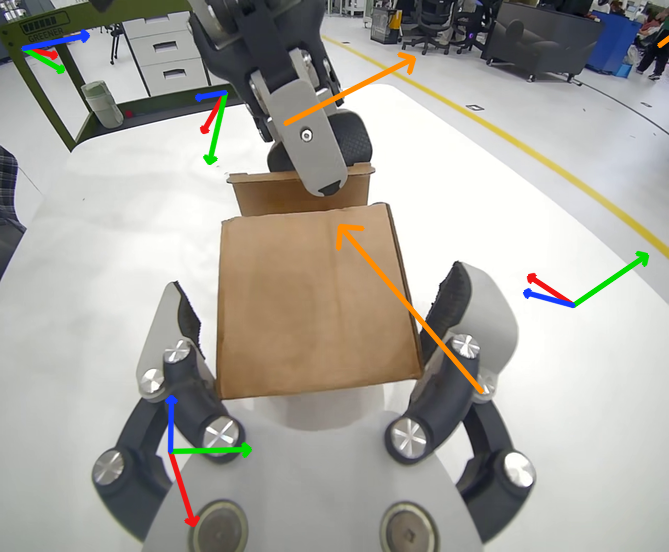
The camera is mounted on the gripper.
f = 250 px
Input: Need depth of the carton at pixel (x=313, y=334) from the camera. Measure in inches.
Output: Roughly 3.7 inches.
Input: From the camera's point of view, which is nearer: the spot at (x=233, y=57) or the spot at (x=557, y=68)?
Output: The spot at (x=233, y=57).
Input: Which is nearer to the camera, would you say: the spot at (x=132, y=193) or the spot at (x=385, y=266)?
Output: The spot at (x=385, y=266).
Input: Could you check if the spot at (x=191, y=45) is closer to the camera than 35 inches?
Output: No.
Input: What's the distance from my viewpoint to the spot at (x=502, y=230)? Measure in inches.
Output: Roughly 9.5 inches.
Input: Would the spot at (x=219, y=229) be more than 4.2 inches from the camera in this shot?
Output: Yes.
